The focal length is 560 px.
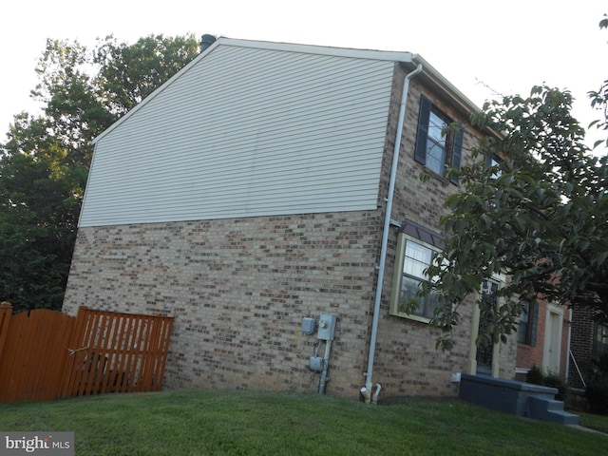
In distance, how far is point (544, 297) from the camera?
652cm

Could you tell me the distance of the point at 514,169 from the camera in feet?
19.0

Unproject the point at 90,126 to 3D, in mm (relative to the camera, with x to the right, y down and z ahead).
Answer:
(-9298, -4411, 24469)

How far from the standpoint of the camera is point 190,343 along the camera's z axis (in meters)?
11.4

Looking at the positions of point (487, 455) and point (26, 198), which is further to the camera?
point (26, 198)

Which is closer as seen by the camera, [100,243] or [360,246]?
[360,246]

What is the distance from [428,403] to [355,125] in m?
4.87

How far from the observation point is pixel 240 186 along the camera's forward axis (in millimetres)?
11664

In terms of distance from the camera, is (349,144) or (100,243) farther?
(100,243)

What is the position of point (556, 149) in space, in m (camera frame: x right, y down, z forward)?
(3.20, -0.99, 7.12)

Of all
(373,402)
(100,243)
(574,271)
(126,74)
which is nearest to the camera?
(574,271)

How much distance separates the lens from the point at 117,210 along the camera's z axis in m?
14.5

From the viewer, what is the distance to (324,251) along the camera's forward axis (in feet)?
31.9

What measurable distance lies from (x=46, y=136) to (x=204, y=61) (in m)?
14.6

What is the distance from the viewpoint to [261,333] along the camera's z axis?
1020cm

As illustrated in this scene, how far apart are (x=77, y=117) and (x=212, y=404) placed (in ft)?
70.6

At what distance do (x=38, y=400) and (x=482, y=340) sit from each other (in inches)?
288

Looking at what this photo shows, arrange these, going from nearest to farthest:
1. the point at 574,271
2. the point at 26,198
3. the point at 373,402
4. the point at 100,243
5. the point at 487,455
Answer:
the point at 574,271, the point at 487,455, the point at 373,402, the point at 100,243, the point at 26,198

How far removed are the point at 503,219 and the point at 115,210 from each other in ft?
37.9

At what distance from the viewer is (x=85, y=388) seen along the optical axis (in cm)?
995

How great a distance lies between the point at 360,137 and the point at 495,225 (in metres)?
4.89

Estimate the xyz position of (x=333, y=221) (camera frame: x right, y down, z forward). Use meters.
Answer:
(0.52, -0.11, 9.74)

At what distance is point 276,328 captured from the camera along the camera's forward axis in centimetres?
999
